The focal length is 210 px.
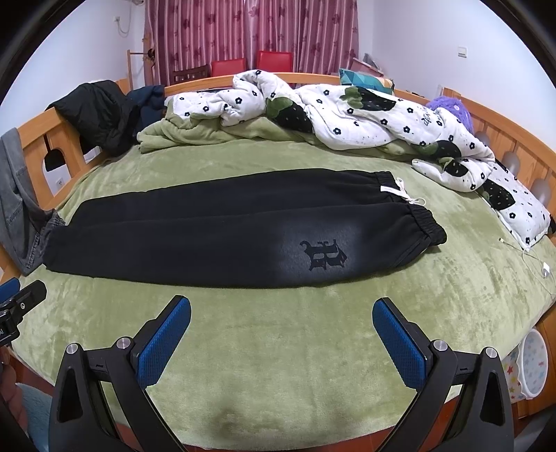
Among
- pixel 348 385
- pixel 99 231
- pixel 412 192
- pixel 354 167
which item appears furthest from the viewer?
pixel 354 167

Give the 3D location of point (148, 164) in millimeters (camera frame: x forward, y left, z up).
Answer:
(642, 487, 264)

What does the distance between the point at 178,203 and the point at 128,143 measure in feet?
2.363

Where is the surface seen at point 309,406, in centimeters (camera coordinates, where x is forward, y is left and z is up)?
(19.0, -3.2, -19.6)

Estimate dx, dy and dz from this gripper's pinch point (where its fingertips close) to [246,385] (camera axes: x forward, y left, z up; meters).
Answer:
(0.077, 0.043, -0.138)

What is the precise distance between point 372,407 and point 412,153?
79.6cm

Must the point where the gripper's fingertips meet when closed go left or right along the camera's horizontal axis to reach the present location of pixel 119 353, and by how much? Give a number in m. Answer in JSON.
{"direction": "left", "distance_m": 0.063}

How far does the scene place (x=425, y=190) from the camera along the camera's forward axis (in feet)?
1.776

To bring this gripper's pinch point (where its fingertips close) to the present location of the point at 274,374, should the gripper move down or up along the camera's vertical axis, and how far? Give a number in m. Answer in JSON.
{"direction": "down", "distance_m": 0.127}

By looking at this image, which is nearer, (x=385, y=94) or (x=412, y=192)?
(x=412, y=192)

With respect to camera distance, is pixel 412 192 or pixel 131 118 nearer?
pixel 412 192

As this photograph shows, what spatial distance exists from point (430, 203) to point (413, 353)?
0.576 m

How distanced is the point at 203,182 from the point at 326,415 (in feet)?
1.773

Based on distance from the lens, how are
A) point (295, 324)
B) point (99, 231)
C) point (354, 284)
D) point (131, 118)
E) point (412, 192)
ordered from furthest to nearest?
1. point (131, 118)
2. point (412, 192)
3. point (99, 231)
4. point (354, 284)
5. point (295, 324)

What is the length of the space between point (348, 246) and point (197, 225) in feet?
0.866

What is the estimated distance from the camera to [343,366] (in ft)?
0.736

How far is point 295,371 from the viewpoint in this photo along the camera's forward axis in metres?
0.222

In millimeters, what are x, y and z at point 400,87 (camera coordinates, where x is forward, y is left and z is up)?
(1391, -1095, 1377)

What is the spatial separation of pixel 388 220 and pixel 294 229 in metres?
0.184

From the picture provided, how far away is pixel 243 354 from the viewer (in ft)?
0.771

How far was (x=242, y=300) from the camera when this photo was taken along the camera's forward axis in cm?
29.2

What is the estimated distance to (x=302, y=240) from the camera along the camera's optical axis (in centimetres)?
34.4

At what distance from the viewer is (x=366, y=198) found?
1.493 feet

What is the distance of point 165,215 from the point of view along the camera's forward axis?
425mm

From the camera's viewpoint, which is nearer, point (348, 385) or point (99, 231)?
point (348, 385)

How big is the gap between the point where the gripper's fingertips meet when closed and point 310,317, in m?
0.169

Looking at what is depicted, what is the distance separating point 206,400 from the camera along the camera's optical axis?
7.35 inches
